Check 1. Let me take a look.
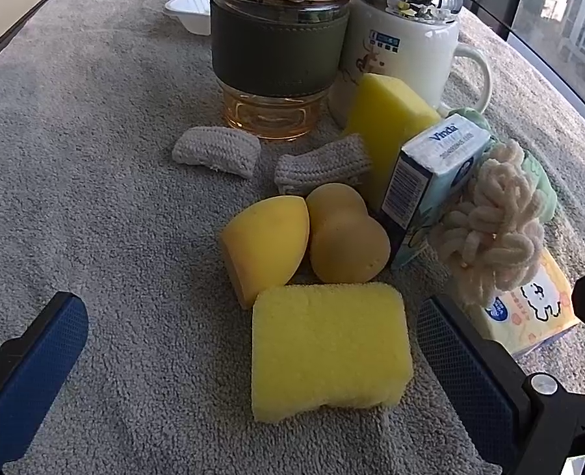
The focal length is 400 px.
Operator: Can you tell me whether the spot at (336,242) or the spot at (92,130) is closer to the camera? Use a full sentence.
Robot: From the camera's viewpoint, the closer of the spot at (336,242) and the spot at (92,130) is the spot at (336,242).
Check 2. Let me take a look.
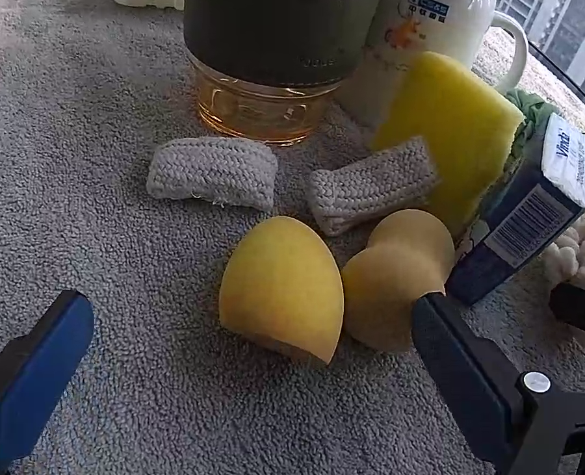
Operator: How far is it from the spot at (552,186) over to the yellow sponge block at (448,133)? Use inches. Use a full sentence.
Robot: The spot at (552,186) and the yellow sponge block at (448,133) are 2.2 inches apart.
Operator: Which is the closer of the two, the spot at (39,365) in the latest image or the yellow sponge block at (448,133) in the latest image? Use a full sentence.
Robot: Out of the spot at (39,365) in the latest image and the yellow sponge block at (448,133) in the latest image, closest to the camera is the spot at (39,365) in the latest image.
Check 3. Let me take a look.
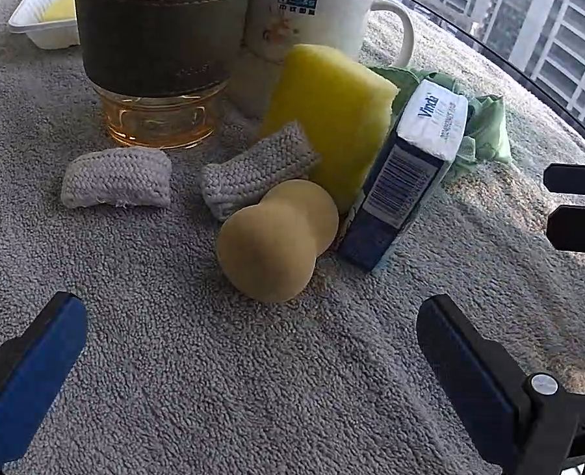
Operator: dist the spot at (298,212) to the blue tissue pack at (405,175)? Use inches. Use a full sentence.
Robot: The actual distance between the spot at (298,212) and the blue tissue pack at (405,175) is close to 1.7 inches.
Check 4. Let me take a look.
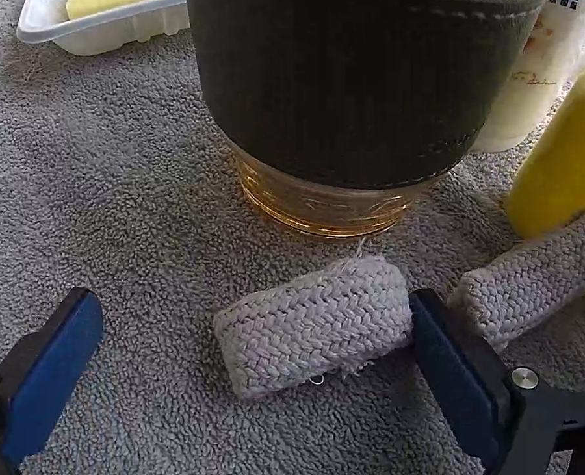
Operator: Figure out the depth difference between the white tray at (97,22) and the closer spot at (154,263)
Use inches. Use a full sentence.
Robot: With the spot at (154,263) set to zero depth, the white tray at (97,22) sits at 0.8 inches.
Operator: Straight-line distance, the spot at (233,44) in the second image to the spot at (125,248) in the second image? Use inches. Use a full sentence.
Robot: The distance separating the spot at (233,44) in the second image and the spot at (125,248) in the second image is roughly 3.6 inches.
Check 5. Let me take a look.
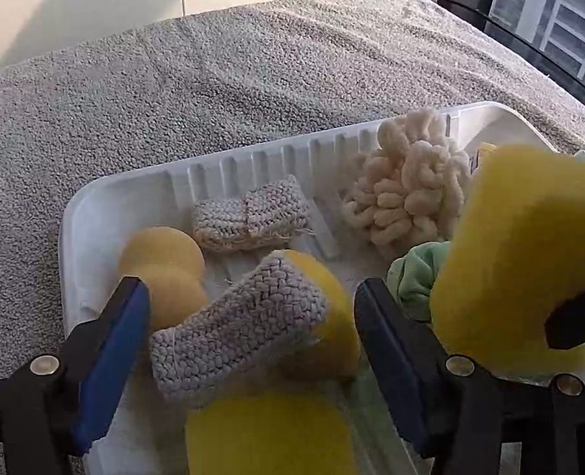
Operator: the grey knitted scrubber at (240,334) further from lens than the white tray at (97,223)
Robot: nope
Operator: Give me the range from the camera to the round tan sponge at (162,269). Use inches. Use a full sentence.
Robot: From the lens, the round tan sponge at (162,269) is about 5.3 inches away.
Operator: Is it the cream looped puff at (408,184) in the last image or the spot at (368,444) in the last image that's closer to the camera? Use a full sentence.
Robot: Between the spot at (368,444) in the last image and the cream looped puff at (408,184) in the last image, the nearer to the camera turns out to be the spot at (368,444) in the last image.
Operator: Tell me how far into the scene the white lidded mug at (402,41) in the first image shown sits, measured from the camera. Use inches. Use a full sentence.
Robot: The depth of the white lidded mug at (402,41) in the first image shown is 8.8 inches.
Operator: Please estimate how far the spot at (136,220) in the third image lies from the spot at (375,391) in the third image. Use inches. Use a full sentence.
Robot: The spot at (375,391) in the third image lies at a distance from the spot at (136,220) in the third image of about 5.1 inches.
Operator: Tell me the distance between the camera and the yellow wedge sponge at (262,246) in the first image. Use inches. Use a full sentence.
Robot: The yellow wedge sponge at (262,246) in the first image appears at a camera distance of 7.0 inches.
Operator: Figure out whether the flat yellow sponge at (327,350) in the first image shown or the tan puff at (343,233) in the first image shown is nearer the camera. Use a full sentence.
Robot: Of the tan puff at (343,233) in the first image shown and the flat yellow sponge at (327,350) in the first image shown, the shallower in depth is the flat yellow sponge.
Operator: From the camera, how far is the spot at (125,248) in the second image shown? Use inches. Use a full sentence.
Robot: The z-distance from the camera to the spot at (125,248) in the second image shown is 5.8 inches.
